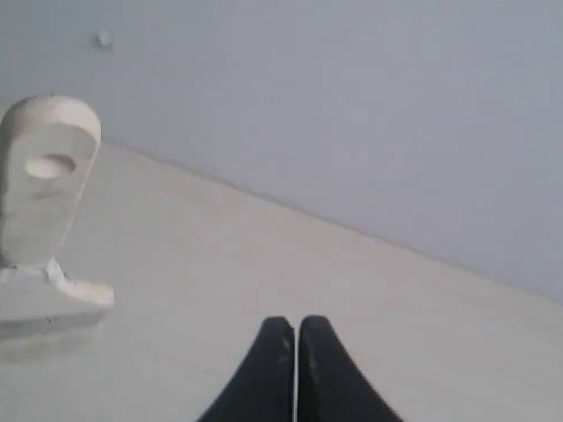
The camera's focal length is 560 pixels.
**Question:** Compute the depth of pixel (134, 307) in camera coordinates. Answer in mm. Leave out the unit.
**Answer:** 496

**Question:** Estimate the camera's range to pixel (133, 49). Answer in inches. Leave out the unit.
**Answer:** 21.3

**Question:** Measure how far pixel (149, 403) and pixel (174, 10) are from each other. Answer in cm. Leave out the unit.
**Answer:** 33.2

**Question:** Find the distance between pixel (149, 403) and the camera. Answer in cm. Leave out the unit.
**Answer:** 43.7

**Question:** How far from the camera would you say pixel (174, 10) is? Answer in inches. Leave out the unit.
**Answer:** 19.7

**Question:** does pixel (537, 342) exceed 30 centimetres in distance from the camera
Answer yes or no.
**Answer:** yes

